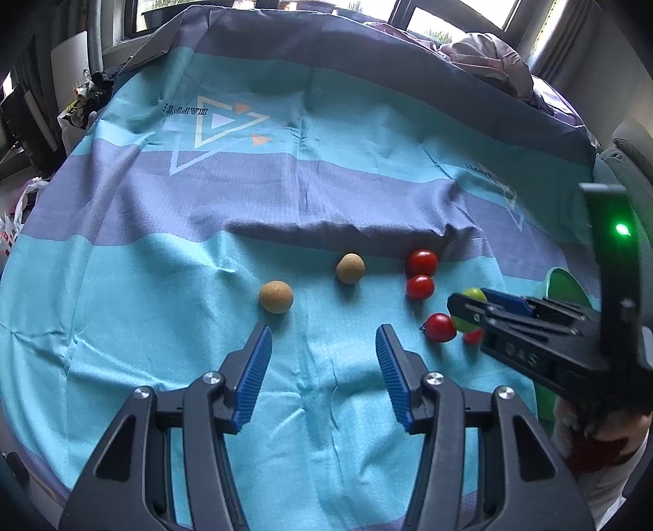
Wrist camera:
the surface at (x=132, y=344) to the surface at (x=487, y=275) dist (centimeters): 35.2
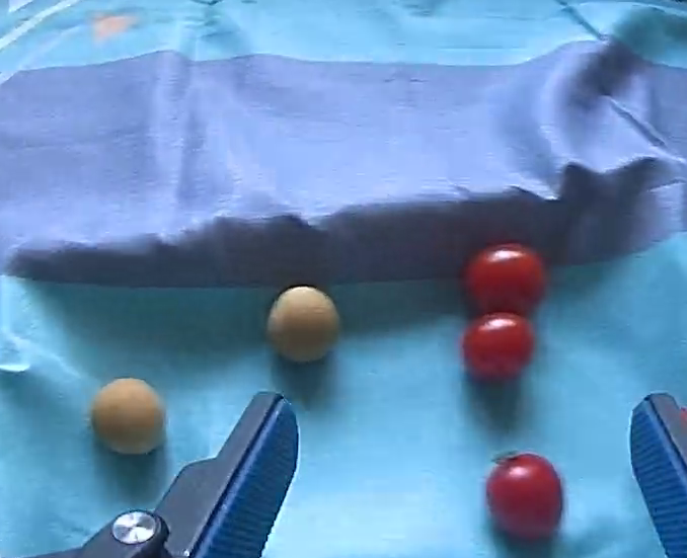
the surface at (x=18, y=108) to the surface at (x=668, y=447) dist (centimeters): 32.7
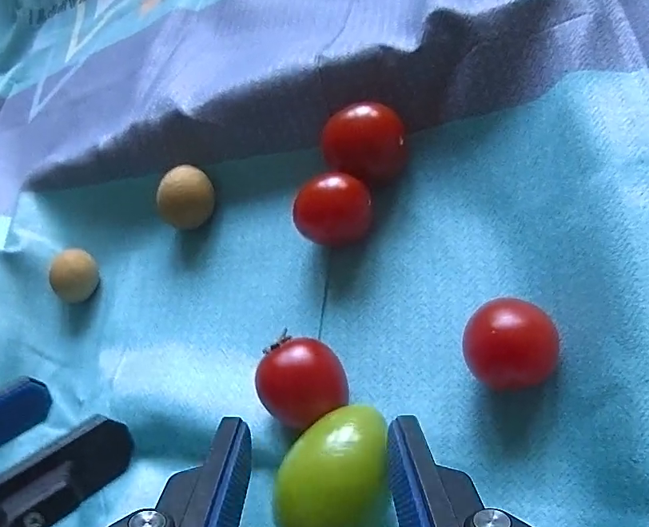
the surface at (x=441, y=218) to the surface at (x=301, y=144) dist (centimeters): 6.7
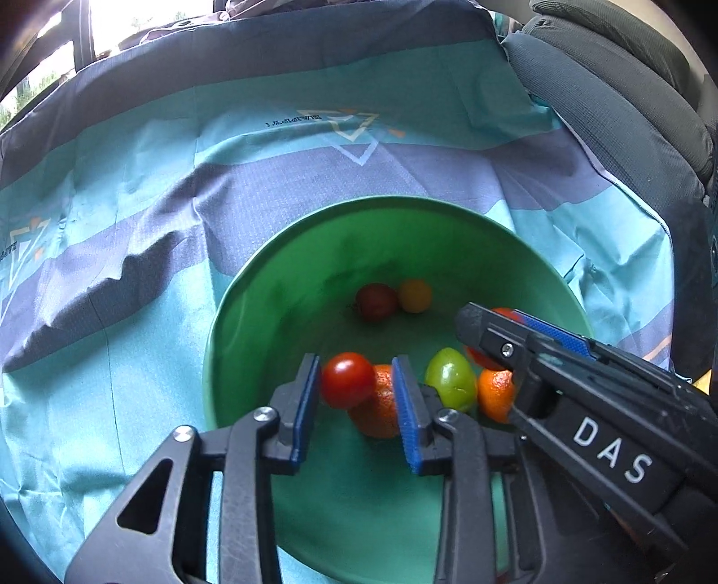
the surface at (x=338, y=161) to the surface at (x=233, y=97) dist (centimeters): 25.1
